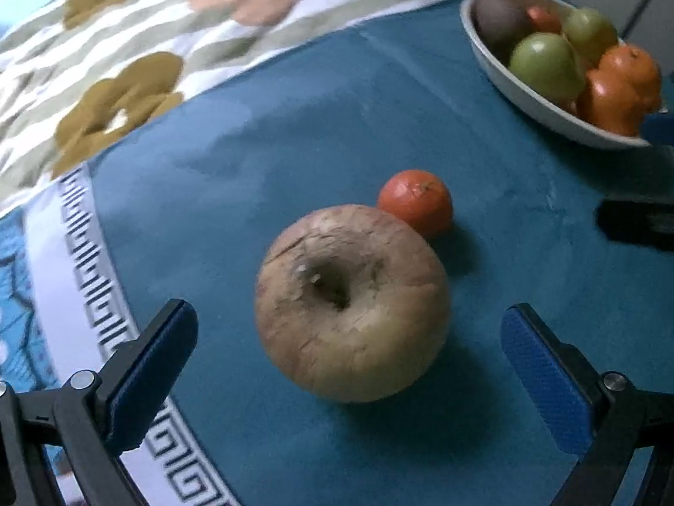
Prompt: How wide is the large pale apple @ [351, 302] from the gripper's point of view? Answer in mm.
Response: 67 millimeters

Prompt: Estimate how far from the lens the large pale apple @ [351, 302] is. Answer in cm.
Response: 11.0 centimeters

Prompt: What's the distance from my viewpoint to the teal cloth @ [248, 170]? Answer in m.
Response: 0.202 meters

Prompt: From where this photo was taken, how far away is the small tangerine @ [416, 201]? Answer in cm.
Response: 16.3 centimeters

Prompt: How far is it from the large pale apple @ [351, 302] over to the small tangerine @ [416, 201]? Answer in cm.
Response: 6.8 centimeters

